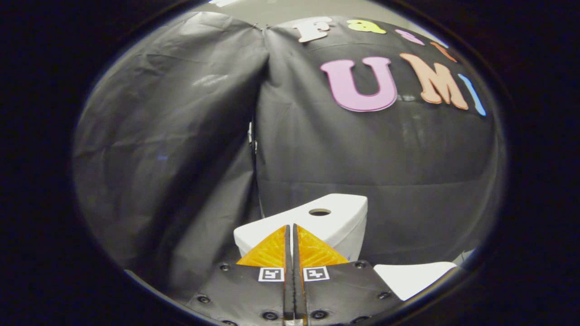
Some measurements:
For this image, determine the depth of the white cistern at x=337, y=217. -> 0.235 metres
Pixel x=266, y=137 from pixel x=258, y=169, distance? -> 0.169 metres
How far away from the viewer does pixel x=377, y=179 sit? -> 0.480 metres
